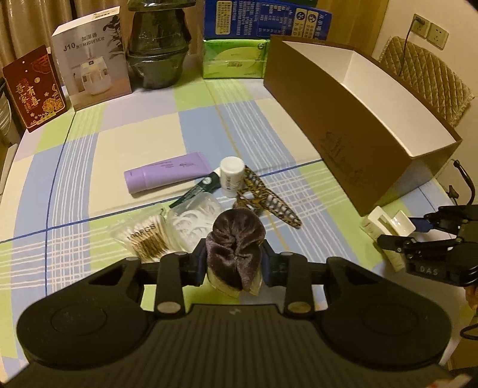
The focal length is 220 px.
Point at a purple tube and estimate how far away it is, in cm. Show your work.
Position in the image: (190, 166)
Endpoints: (164, 160), (170, 184)
Span in the image = √((170 − 164)² + (184 − 160)²) = 25 px
Physical span ≈ 3.1 cm
Depth = focal length × physical span ÷ span in the image = 220 × 3.1 ÷ 25 = 27.3 cm
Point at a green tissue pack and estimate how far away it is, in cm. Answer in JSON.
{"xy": [226, 58], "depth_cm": 40.0}
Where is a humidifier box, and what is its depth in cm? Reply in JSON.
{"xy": [88, 51], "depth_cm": 27.9}
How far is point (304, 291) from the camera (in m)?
0.070
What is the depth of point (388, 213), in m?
0.271
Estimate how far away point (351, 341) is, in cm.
4.2
